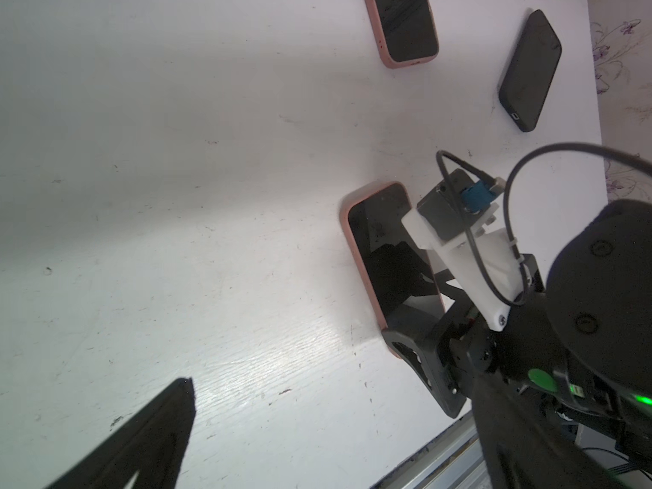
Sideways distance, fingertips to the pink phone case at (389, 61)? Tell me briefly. 50 mm to the right or so.
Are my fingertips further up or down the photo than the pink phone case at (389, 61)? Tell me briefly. In the photo, the fingertips appear further down.
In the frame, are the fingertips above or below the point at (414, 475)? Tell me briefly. In the frame, the fingertips are above the point at (414, 475).
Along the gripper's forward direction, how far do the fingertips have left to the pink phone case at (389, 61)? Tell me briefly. Estimated 251 mm.
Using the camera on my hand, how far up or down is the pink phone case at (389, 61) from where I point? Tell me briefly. Estimate: 97 mm up.
